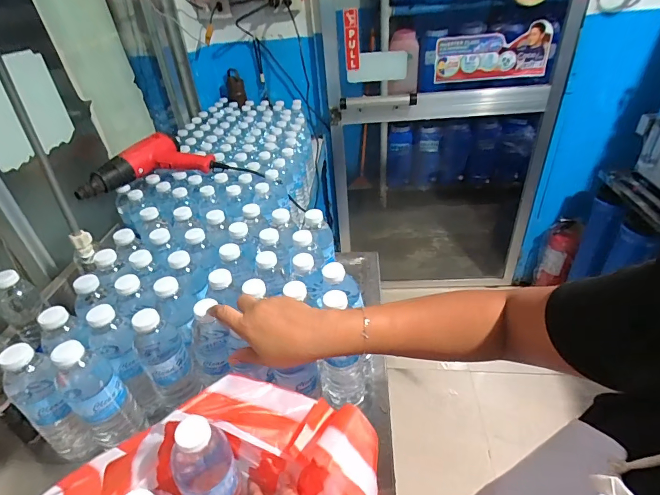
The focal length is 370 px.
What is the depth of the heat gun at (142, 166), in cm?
88.6
